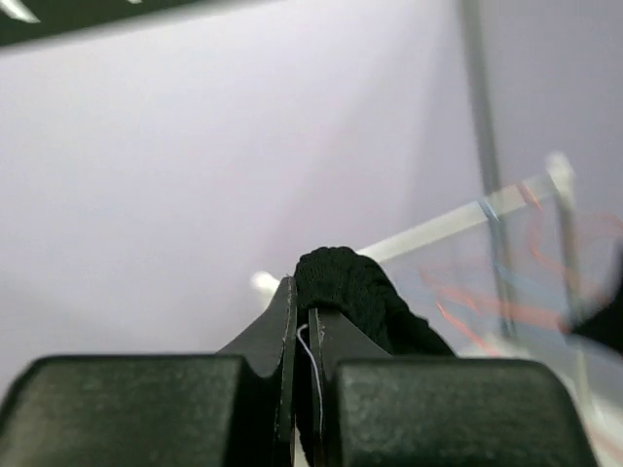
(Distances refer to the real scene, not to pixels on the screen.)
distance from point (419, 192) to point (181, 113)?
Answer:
about 52.6 cm
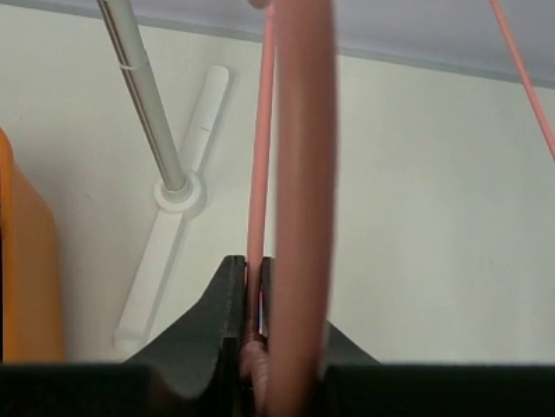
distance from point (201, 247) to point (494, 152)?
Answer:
about 36.4 cm
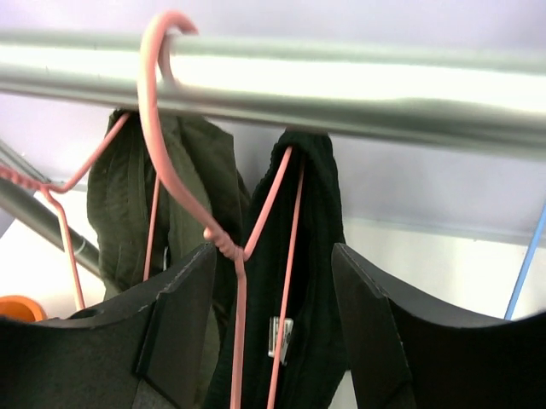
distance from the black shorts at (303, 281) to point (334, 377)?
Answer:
about 7.4 cm
